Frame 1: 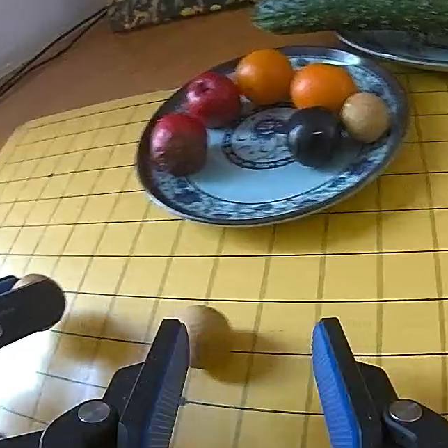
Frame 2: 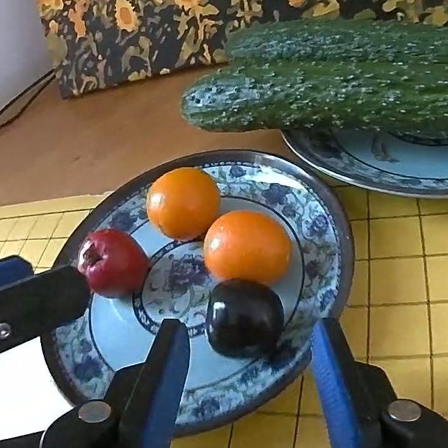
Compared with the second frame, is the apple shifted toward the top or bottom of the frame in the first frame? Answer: top
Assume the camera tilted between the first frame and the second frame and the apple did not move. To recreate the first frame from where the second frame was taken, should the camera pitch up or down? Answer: down
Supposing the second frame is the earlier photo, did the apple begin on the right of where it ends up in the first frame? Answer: no
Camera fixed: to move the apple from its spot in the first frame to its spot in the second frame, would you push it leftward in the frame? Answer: yes
